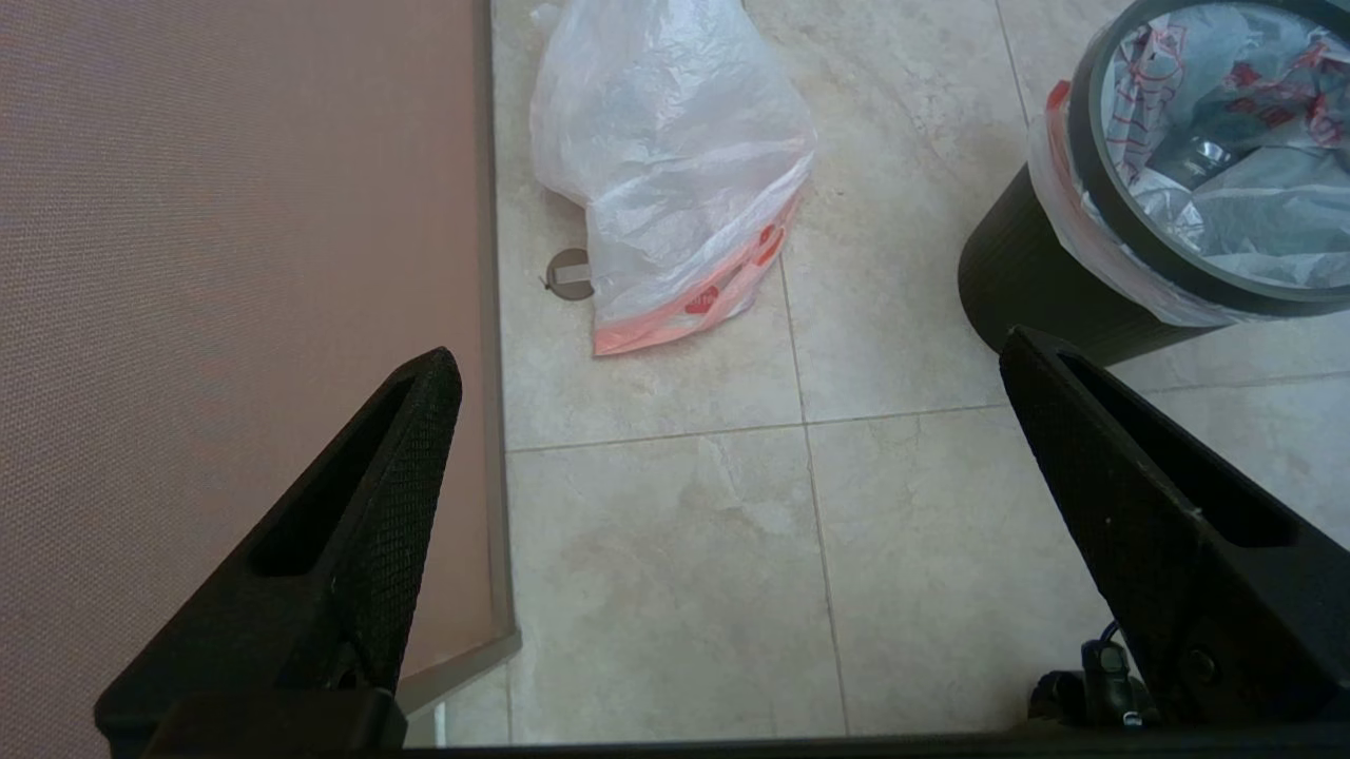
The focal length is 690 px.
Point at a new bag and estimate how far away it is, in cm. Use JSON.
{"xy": [675, 157], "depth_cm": 63.2}
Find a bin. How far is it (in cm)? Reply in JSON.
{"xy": [1017, 279], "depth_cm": 60.6}
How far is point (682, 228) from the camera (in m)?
0.66
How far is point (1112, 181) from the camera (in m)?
0.45
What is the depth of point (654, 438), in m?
0.68
